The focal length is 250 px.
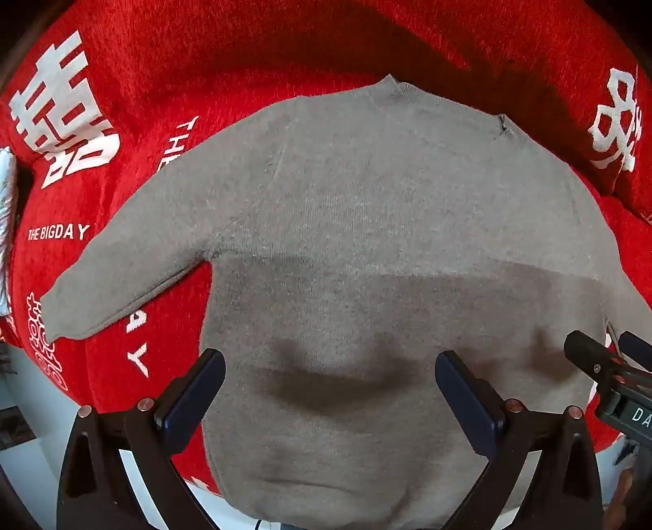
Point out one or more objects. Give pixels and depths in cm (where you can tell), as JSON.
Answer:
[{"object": "small grey-brown sweater", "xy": [367, 228], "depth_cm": 18.3}, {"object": "red blanket", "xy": [245, 53]}]

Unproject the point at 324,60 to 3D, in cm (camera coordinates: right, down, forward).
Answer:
(-0.5, -23.6, 19.9)

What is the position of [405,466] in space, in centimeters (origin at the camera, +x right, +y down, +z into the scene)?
(5.8, 14.3, 14.3)

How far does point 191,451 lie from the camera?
162 mm

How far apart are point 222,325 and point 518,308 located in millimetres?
241

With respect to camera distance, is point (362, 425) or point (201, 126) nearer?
point (362, 425)

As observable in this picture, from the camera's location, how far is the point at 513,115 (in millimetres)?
199

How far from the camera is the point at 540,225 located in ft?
0.589

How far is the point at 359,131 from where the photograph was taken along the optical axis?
0.660 ft

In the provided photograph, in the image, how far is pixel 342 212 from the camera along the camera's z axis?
0.610 feet

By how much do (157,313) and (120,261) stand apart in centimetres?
8.2

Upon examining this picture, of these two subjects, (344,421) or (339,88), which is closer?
(344,421)

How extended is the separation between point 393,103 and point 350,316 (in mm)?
216

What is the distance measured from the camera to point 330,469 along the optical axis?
0.148 m

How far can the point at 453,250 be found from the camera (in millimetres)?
178

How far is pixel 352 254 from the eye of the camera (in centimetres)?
18.0

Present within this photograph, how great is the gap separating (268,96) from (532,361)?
1.225 feet
